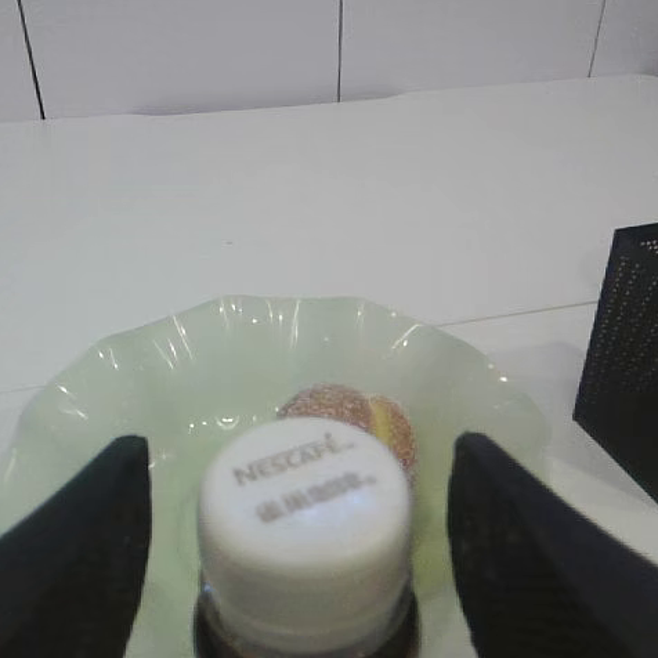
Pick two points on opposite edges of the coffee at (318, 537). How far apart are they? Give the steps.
Physical size ≈ 3.0 cm
Opposite edges: (198, 537), (411, 537)
Size in the image = 411 - 198 = 213 px
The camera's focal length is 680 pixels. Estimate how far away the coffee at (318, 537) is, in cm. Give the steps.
Depth = focal length * physical size / size in the image = 680 * 3.0 / 213 = 9.6 cm
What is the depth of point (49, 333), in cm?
44.4
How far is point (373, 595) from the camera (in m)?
0.091
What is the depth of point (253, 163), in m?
0.731
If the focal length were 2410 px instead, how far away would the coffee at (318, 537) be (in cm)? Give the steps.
Depth = focal length * physical size / size in the image = 2410 * 3.0 / 213 = 33.9 cm
